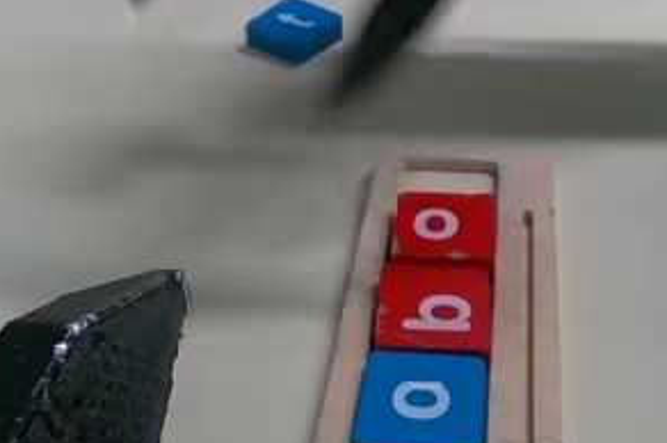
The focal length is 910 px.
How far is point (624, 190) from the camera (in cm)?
30.7
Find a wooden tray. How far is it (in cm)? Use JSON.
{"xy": [547, 375], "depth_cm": 23.9}
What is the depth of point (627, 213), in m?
0.30
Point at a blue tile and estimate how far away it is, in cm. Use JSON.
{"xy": [293, 30], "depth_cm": 37.3}
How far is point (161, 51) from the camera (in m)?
0.38
